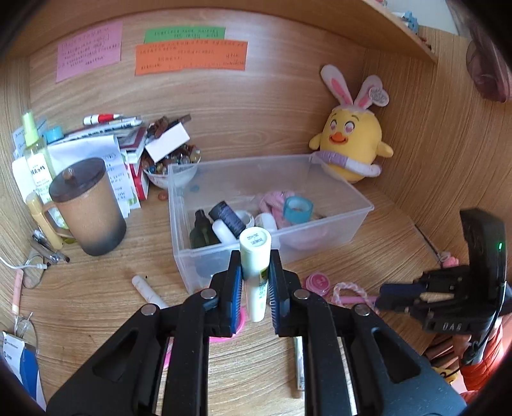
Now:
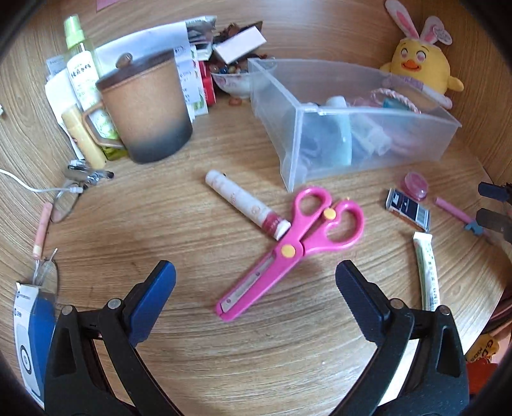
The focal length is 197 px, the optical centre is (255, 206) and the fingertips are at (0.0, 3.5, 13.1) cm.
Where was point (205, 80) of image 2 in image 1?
[136, 180]
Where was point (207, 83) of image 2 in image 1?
[138, 182]
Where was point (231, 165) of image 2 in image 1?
[151, 268]
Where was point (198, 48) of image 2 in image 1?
[128, 152]
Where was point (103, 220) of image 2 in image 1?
[65, 298]
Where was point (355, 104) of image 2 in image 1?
[259, 208]
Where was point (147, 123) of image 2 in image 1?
[89, 231]
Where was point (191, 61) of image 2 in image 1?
[123, 165]
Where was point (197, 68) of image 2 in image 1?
[129, 170]
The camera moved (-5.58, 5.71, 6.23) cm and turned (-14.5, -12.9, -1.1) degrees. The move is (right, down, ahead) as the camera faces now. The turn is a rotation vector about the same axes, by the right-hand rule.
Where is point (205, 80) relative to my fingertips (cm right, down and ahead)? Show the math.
Same point in image 1: (136, 180)
Lens distortion: too large to triangulate
Depth by eye ≈ 22.3 cm
Right of the camera ≈ -6.9 cm
Down from the camera ≈ -17.3 cm
Offset = (right, down, depth) − fingertips = (-6.9, -17.3, 22.3) − (0.0, 3.5, 13.1) = (-6.9, -20.8, 9.2) cm
Would the fingertips close on that exact spot? no
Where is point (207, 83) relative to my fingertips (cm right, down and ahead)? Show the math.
Same point in image 1: (138, 182)
Lens distortion: too large to triangulate
Depth by eye ≈ 22.7 cm
Right of the camera ≈ -6.7 cm
Down from the camera ≈ -17.0 cm
Offset = (right, down, depth) − fingertips = (-6.7, -17.0, 22.7) − (0.0, 3.5, 13.1) = (-6.7, -20.5, 9.6) cm
Would the fingertips close on that exact spot? no
